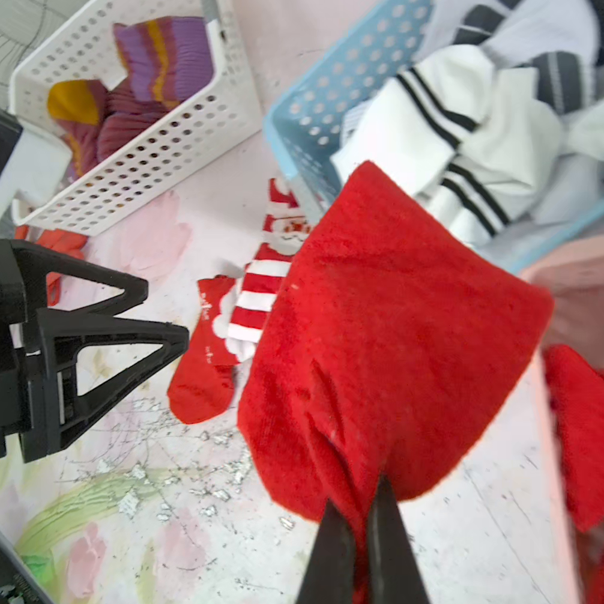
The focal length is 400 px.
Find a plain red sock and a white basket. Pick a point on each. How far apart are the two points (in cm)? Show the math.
Plain red sock: pixel (394, 328), depth ≈ 10.5 cm
White basket: pixel (156, 158), depth ≈ 41.2 cm
Difference in the image plane ≈ 24.4 cm
Depth difference = 41.2 − 10.5 = 30.7 cm
Straight-line distance = √(difference in the image plane² + depth difference²) = √(24.4² + 30.7²) = 39.2 cm
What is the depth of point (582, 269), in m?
0.228
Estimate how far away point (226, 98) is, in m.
0.371
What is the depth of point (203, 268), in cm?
42.7
